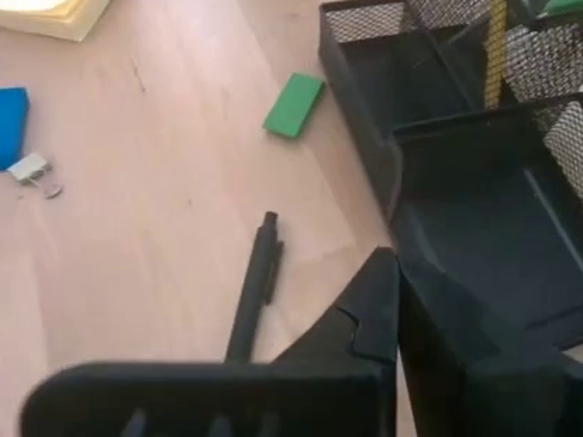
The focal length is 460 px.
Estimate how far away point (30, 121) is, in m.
0.244
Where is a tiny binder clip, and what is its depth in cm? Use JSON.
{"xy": [35, 175], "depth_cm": 22.6}
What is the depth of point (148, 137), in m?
0.246
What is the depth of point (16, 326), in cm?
19.1
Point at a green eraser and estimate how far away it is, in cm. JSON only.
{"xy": [293, 105], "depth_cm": 26.0}
